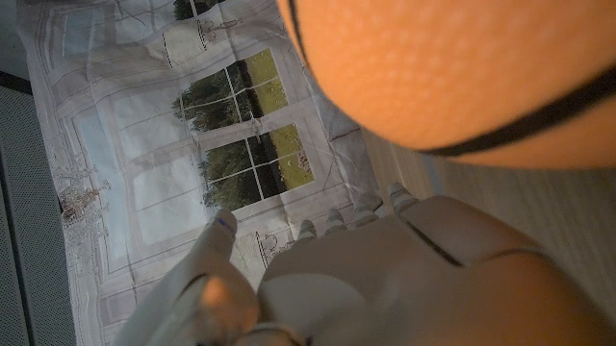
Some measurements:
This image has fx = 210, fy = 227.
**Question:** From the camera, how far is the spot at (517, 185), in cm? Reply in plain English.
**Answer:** In camera coordinates, the spot at (517, 185) has a depth of 13.7cm.

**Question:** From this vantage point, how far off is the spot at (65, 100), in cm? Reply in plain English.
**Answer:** The depth of the spot at (65, 100) is 57.8cm.

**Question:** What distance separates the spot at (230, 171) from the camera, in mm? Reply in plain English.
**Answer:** From the lens, the spot at (230, 171) is about 503mm away.

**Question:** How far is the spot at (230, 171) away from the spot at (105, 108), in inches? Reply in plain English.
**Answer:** As the crow flies, the spot at (230, 171) to the spot at (105, 108) is 14.6in.

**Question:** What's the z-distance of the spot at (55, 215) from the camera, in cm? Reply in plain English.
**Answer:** In camera coordinates, the spot at (55, 215) has a depth of 60.3cm.

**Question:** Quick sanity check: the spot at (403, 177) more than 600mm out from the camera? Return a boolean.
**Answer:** false

